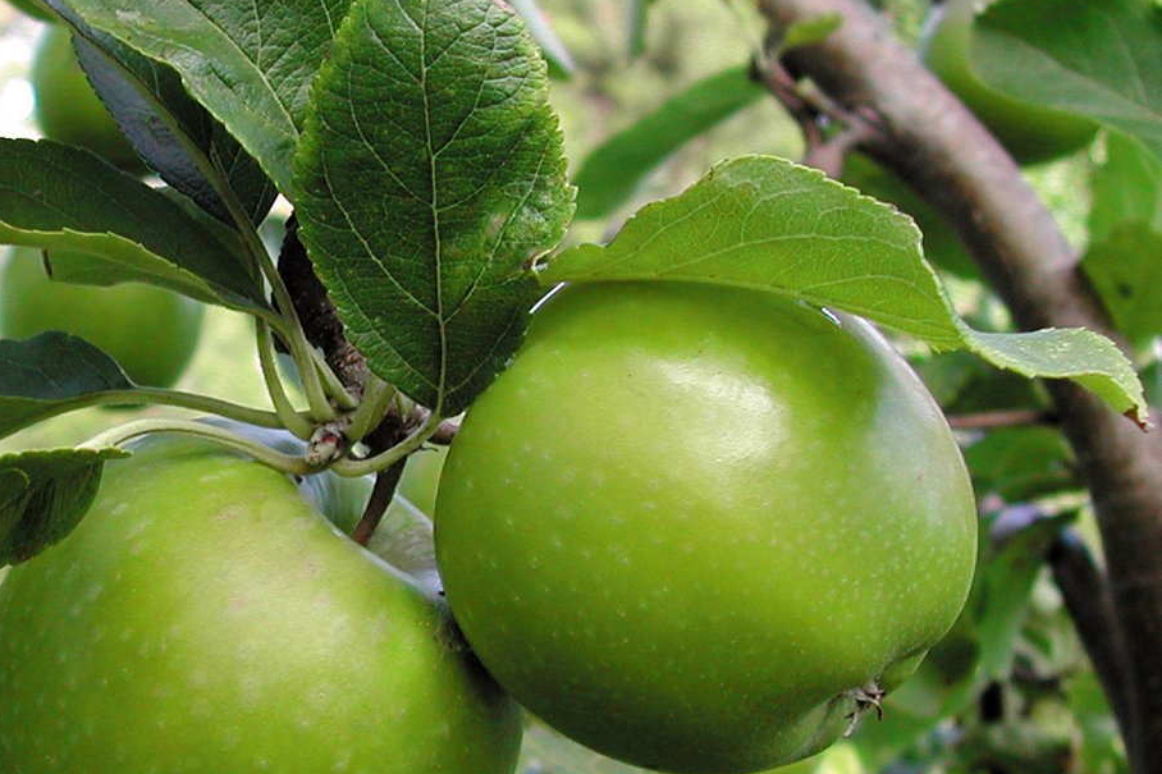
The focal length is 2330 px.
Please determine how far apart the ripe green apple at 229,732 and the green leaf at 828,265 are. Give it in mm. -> 104 mm
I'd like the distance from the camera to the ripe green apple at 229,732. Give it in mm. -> 323 mm
